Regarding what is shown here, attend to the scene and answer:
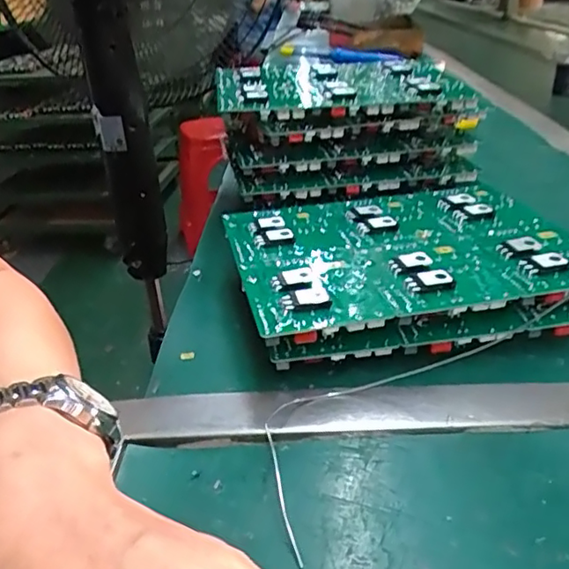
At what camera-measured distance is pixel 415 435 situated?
29.1cm

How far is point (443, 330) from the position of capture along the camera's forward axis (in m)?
0.33

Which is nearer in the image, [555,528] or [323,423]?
[555,528]

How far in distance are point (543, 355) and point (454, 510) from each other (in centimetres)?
12.8

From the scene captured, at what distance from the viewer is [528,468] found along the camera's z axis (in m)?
0.27

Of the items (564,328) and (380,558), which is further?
(564,328)

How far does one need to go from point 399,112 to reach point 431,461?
32.0 centimetres

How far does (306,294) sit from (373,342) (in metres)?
0.04

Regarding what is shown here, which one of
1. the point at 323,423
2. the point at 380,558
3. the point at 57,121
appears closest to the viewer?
the point at 380,558

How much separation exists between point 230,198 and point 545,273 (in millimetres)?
349

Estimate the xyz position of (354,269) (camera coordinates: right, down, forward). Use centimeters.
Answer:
(4.2, -0.9, 34.8)

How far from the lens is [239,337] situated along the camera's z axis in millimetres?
374

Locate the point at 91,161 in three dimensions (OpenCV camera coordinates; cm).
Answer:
(-74.3, -47.2, 222.5)

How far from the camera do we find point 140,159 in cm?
78.7

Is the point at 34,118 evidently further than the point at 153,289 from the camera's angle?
Yes

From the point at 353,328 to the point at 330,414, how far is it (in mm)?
47

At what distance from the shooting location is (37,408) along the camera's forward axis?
213 millimetres

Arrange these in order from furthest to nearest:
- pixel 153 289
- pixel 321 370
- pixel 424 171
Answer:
pixel 153 289, pixel 424 171, pixel 321 370

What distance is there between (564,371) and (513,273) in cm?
6.4

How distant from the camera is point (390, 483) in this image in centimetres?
26.8

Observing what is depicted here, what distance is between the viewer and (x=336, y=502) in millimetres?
263

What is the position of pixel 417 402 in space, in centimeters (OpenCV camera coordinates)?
(7.0, 6.2, 30.7)

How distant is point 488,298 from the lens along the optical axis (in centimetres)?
32.2
